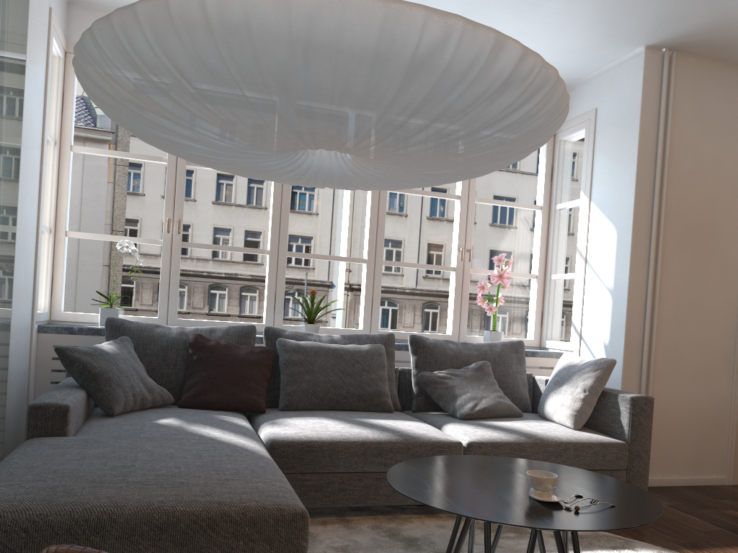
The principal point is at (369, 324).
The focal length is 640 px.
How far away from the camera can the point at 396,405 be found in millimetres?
3820

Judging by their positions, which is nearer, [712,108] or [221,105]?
[221,105]

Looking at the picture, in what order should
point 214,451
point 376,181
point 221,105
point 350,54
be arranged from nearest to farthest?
point 350,54, point 221,105, point 376,181, point 214,451

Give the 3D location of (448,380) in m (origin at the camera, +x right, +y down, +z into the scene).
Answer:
(0.47, 0.33, 3.79)

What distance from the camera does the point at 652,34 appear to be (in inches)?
151

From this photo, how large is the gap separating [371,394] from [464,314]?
1.41 metres

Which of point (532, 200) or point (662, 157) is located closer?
point (662, 157)

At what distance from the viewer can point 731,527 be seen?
131 inches

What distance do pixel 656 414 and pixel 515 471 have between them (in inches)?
91.4

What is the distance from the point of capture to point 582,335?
175 inches

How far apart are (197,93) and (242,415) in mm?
2076

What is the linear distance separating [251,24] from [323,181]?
3.07 feet

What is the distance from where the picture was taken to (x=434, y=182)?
2.22m

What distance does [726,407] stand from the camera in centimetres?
428

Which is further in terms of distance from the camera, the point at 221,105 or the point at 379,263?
the point at 379,263

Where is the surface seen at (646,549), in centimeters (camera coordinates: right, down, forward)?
(125, 102, 287)

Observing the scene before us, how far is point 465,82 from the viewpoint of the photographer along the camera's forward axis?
1.48 m

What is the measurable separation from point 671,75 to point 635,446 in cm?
238

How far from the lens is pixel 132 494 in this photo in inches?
72.0

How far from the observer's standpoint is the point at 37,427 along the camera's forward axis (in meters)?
2.50

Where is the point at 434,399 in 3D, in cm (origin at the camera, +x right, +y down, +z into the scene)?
(38, 44, 375)

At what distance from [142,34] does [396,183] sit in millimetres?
997

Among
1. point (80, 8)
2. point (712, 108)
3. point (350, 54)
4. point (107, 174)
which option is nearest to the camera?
point (350, 54)
